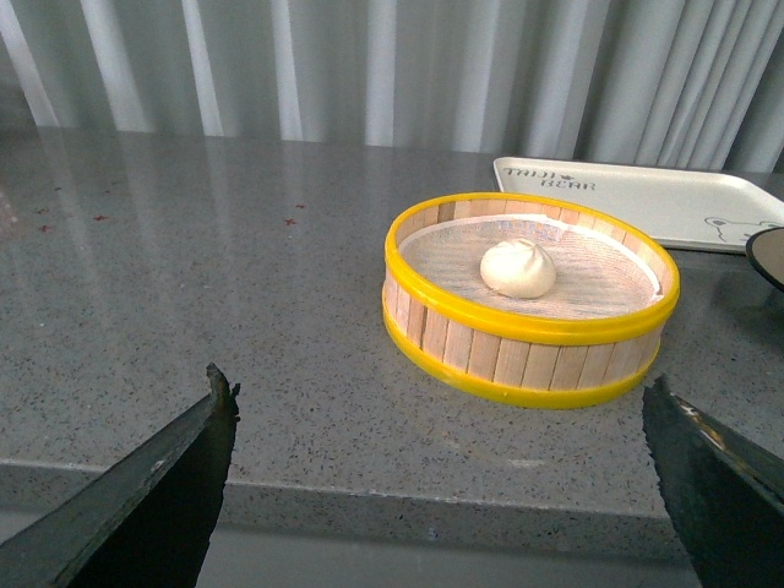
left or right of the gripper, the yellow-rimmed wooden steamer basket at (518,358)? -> That's right.
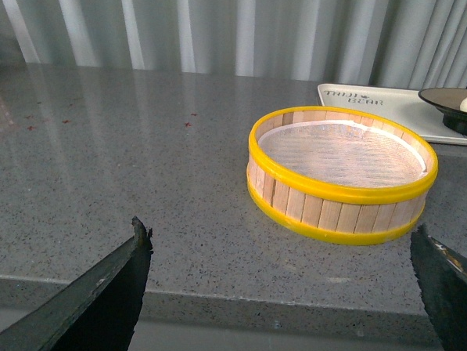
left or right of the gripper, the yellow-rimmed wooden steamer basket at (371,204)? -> That's right.
